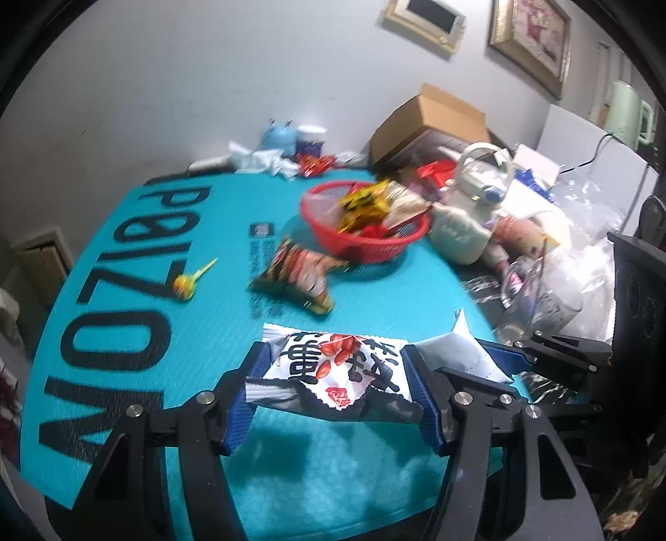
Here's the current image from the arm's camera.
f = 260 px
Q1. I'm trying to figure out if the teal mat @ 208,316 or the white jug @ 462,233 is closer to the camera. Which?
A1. The teal mat

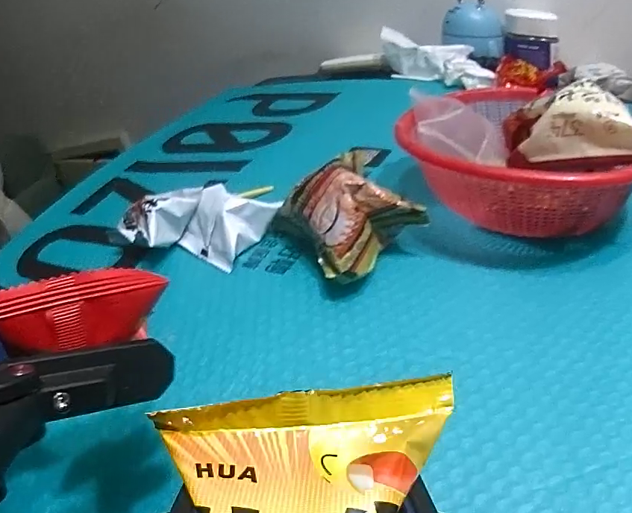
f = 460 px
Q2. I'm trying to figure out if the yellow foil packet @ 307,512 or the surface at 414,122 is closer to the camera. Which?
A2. The yellow foil packet @ 307,512

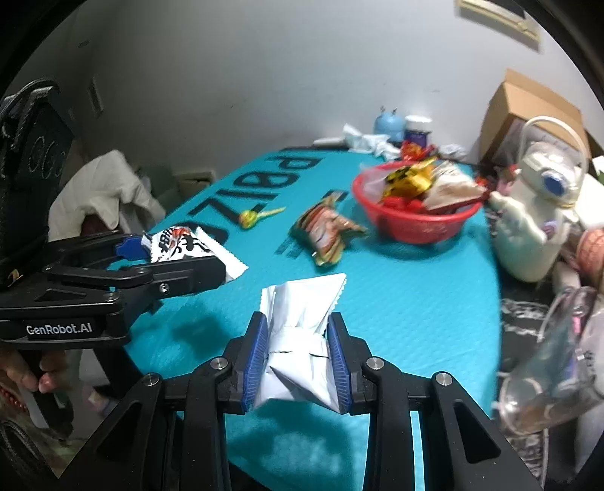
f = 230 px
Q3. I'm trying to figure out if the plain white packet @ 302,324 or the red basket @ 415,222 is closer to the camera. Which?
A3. The plain white packet

